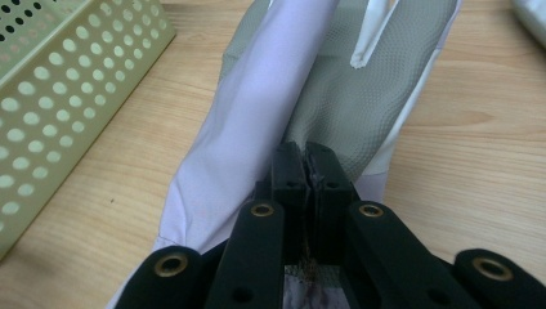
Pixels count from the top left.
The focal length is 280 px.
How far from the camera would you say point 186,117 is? 24.3 centimeters.
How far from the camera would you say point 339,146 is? 11.1 centimeters.
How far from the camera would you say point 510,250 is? 14.3 centimeters.
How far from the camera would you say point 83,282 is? 18.5 centimeters.
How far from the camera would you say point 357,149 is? 10.5 centimeters.
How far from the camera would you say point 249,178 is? 10.5 centimeters.
